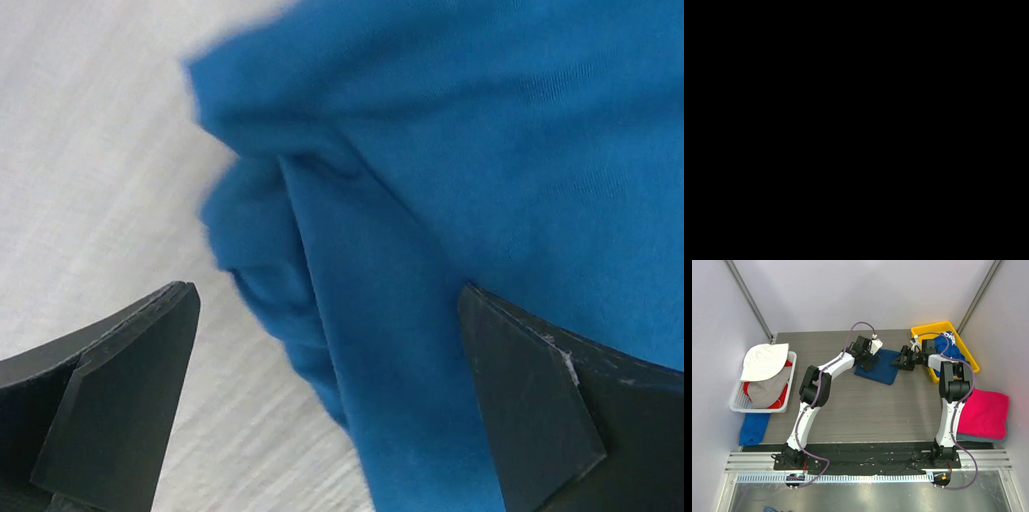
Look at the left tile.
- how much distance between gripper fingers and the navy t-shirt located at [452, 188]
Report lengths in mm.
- 52 mm from the fingertips.
